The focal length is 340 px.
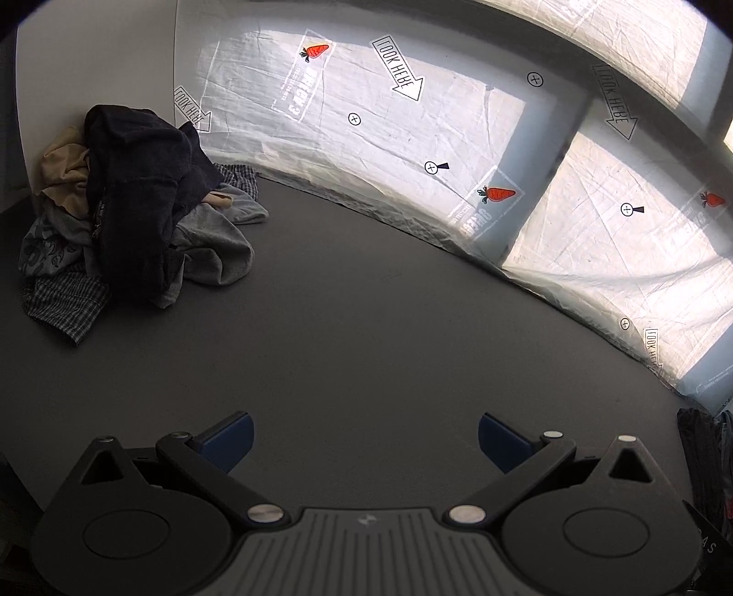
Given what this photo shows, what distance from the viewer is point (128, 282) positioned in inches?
14.09

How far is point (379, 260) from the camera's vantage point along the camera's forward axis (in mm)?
612

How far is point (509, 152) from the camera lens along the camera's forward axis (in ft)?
1.721

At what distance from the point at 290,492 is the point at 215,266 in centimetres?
32.7

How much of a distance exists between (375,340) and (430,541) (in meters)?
0.430

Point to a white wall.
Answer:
(92, 69)

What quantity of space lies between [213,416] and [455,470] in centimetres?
28.5

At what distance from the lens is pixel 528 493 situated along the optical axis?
0.067m

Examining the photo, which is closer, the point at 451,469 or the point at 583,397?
the point at 451,469

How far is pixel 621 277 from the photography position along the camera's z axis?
0.574m

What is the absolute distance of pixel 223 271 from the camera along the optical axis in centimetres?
47.2

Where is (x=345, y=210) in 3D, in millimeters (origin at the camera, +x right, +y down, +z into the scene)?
(-41, -266, 710)

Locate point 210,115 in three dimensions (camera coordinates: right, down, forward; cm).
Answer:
(-36.6, -51.5, 63.0)

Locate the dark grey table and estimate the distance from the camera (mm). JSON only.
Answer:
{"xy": [367, 330], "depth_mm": 489}

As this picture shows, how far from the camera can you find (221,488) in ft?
0.225

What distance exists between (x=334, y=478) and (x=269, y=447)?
7.7 cm

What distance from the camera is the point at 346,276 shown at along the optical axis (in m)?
0.559

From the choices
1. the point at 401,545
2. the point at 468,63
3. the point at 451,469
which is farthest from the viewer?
the point at 468,63

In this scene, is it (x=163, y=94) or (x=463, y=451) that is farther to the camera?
(x=163, y=94)
